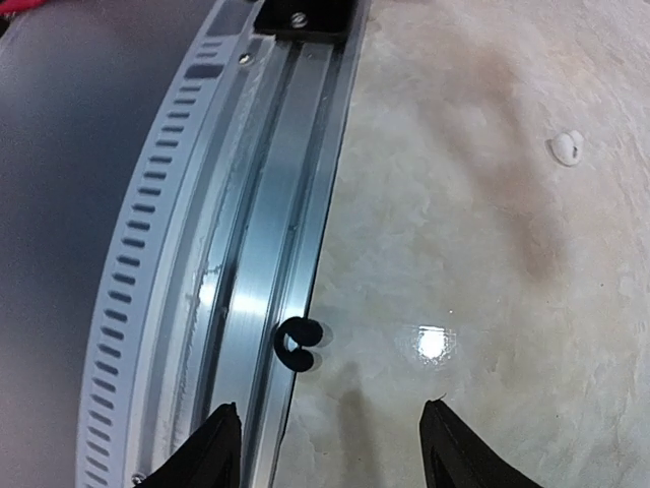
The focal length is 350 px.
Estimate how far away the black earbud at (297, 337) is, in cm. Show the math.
Real size ~ 2.6 cm
Endpoints: (288, 367), (304, 318)
Size in pixels = sqrt((304 - 288)**2 + (367 - 318)**2) = 52 px
Depth = focal length * real size / size in pixels = 350 * 2.6 / 52 = 17.5 cm
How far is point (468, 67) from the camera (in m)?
0.208
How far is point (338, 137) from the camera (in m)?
0.197
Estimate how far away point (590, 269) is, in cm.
16.9
